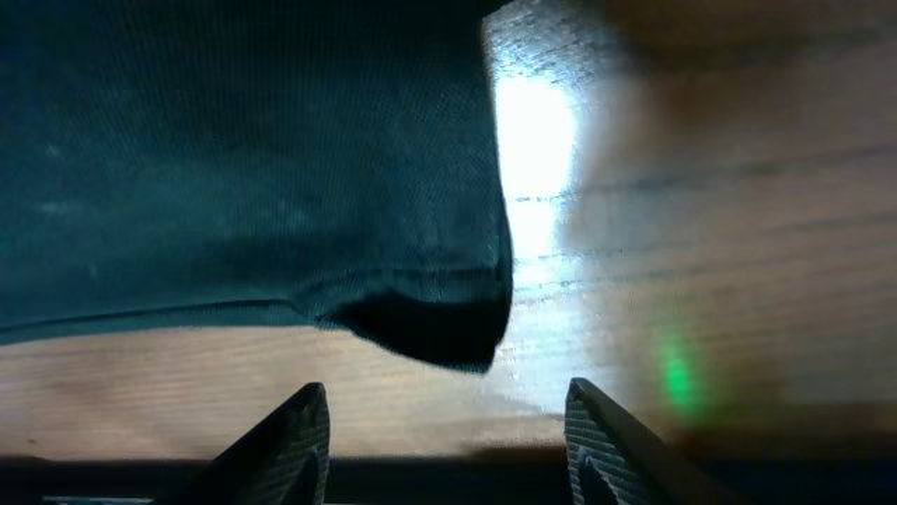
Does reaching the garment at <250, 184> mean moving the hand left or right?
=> left
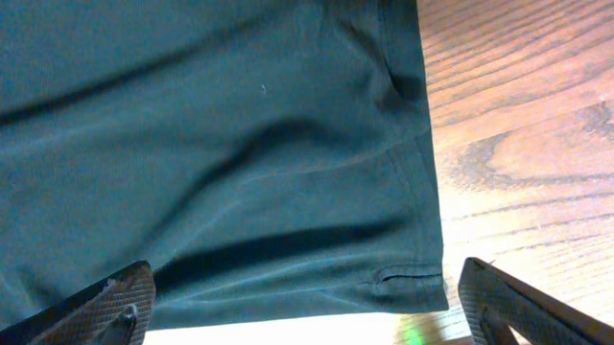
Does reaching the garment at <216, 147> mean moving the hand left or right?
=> left
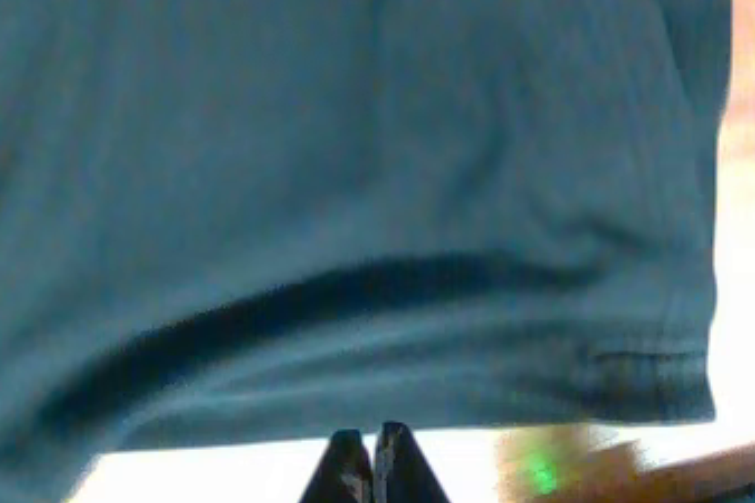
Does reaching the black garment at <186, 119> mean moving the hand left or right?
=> left
